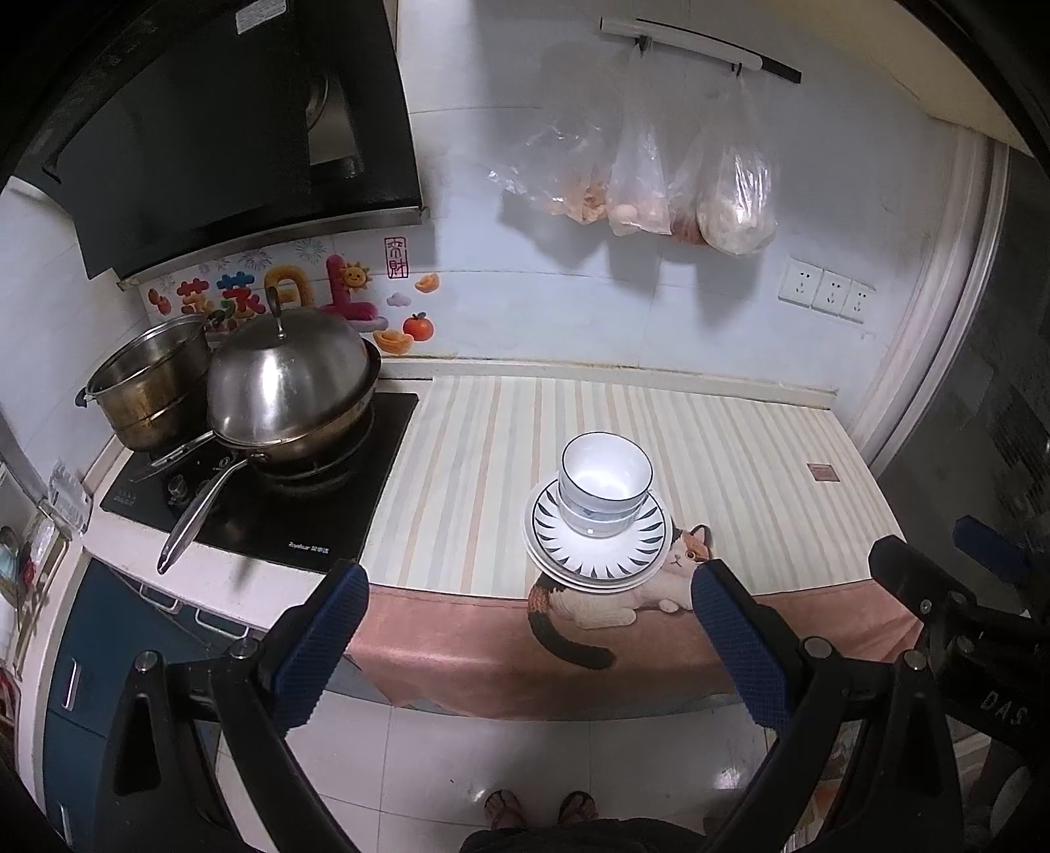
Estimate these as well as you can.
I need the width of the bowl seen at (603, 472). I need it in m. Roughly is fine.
roughly 0.12 m
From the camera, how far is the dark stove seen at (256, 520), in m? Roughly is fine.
roughly 0.53 m
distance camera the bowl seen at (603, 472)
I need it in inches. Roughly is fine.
roughly 21 in
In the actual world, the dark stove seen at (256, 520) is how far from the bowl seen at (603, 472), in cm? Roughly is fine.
roughly 55 cm
